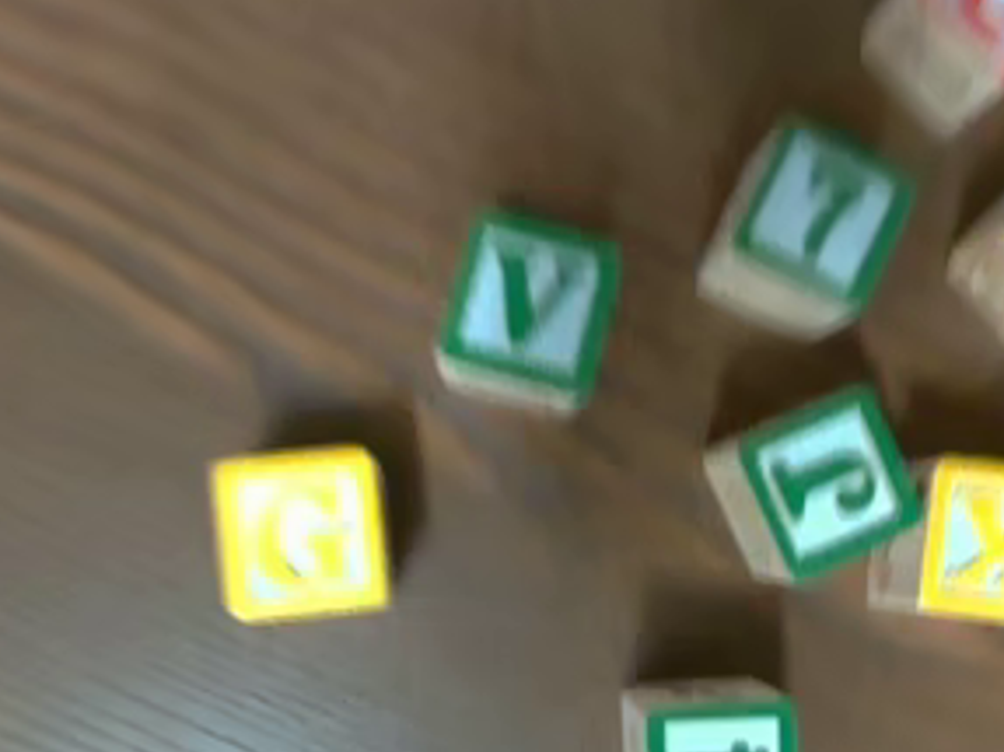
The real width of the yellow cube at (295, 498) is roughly 3.1 cm.
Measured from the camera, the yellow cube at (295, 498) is 21.7 cm away.
